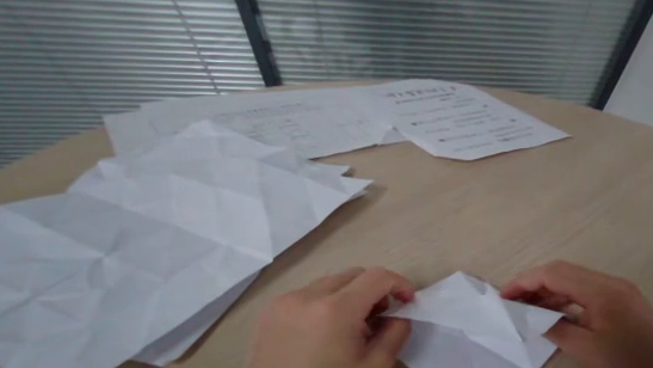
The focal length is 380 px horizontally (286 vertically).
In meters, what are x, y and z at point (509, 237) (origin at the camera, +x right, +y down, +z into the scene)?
(0.162, 0.060, 0.315)

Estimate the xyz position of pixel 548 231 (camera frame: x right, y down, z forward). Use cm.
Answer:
(20.3, 5.3, 31.6)

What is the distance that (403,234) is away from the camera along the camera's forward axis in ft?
1.10

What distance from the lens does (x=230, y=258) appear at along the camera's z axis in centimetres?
30.7

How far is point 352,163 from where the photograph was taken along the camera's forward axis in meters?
0.45

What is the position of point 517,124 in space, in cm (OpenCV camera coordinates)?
(26.3, -11.6, 51.9)

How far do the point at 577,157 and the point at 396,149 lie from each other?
0.23 meters

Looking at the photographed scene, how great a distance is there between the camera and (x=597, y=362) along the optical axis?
0.16 metres

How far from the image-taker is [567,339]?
180 millimetres

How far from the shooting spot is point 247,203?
35.4 cm

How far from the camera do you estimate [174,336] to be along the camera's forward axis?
0.26 meters

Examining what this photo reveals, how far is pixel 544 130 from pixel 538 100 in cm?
16.1

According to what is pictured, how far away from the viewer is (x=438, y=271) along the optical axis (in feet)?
0.96

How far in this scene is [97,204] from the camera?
39.3 cm
